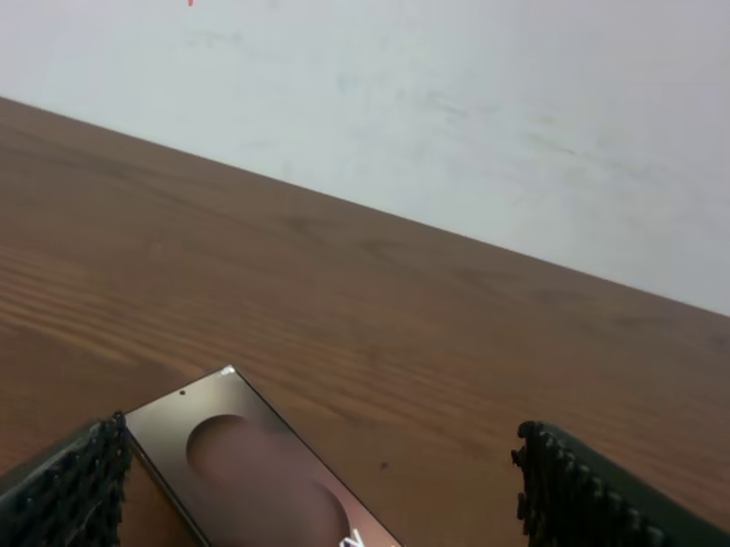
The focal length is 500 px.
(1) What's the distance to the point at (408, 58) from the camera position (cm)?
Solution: About 52.9 cm.
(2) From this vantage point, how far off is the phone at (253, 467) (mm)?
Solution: About 259 mm.
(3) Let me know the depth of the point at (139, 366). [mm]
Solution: About 299 mm.
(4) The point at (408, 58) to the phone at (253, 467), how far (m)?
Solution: About 0.441 m.
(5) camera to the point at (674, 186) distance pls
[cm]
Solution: About 61.5 cm.
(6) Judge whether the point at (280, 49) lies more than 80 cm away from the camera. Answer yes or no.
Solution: No.
